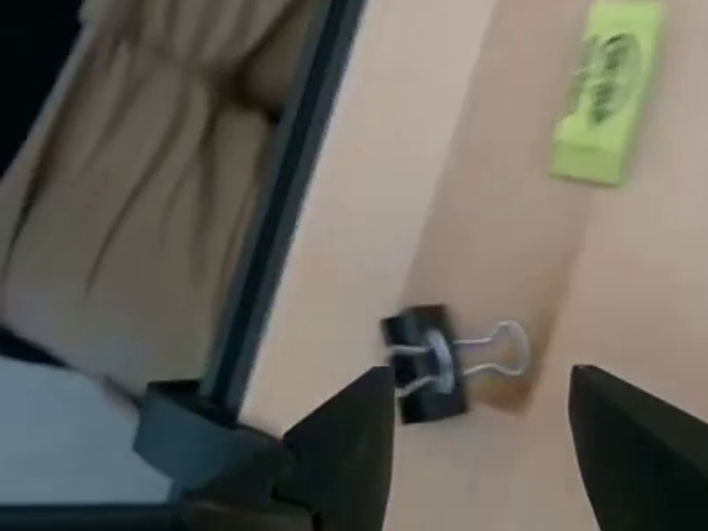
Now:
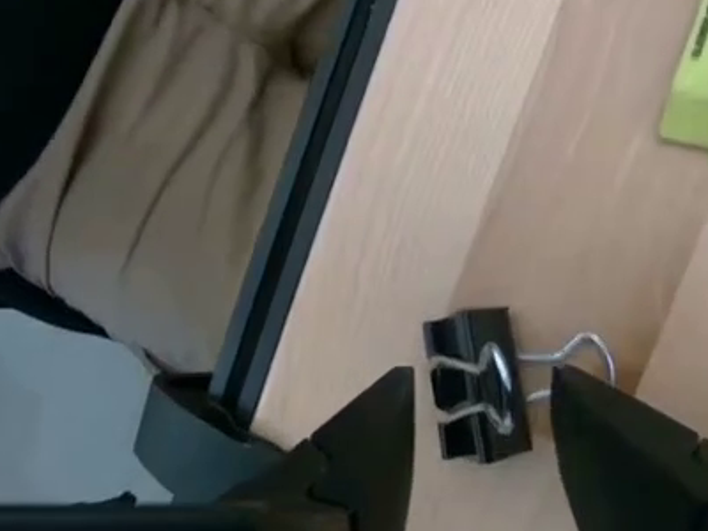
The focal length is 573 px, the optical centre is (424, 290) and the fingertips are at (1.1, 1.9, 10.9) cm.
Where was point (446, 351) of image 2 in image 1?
[399, 340]
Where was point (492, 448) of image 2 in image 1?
[437, 412]
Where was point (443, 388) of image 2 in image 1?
[399, 370]
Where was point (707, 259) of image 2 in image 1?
[589, 258]
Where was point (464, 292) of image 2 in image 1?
[410, 294]
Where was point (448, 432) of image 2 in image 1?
[404, 403]
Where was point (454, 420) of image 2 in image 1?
[408, 394]
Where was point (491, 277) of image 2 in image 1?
[430, 281]
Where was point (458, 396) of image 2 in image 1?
[410, 375]
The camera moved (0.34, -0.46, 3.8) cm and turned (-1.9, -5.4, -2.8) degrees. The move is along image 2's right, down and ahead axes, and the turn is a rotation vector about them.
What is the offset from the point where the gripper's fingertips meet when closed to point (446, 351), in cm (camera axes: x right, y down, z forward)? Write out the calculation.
In image 1: (399, 340)
Lens distortion: small
Without the rotation = (399, 340) rotated by (1.9, 5.4, 2.8) degrees = (451, 321)
Parallax in y = 321 − 351 = -30 px
Pixels from centre = 321 − 290 = 31 px
Depth = (focal length × move down − pixels from centre × move ahead) / parallax = (573 × (-0.46) − 31 × 3.8) / (-30) = (-263.58 − 117.8) / (-30) = -381.38 / (-30) = 12.7 cm
Right of the camera = (x − centre x) × depth / focal length = (446 − 424) × 12.7 / 573 = 0.5 cm
Down from the camera = (y − centre y) × depth / focal length = (351 − 290) × 12.7 / 573 = 1.4 cm
From the fingertips = (right, down, depth) − fingertips = (0.5, 1.4, 12.7) − (1.1, 1.9, 10.9) = (-0.6, -0.5, 1.8) cm
Is that point where the fingertips would close? no
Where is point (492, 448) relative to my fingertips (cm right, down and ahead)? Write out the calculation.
In image 1: (437, 412)
Lens distortion: small
Without the rotation = (437, 412) rotated by (1.9, 5.4, 2.8) degrees = (485, 395)
Parallax in y = 395 − 448 = -53 px
Pixels from centre = 395 − 290 = 105 px
Depth = (focal length × move down − pixels from centre × move ahead) / parallax = (573 × (-0.46) − 105 × 3.8) / (-53) = (-263.58 − 399) / (-53) = -662.58 / (-53) = 12.5 cm
Right of the camera = (x − centre x) × depth / focal length = (492 − 424) × 12.5 / 573 = 1.5 cm
Down from the camera = (y − centre y) × depth / focal length = (448 − 290) × 12.5 / 573 = 3.4 cm
From the fingertips = (right, down, depth) − fingertips = (1.5, 3.4, 12.5) − (1.1, 1.9, 10.9) = (0.4, 1.5, 1.6) cm
Is that point where the fingertips would close? no
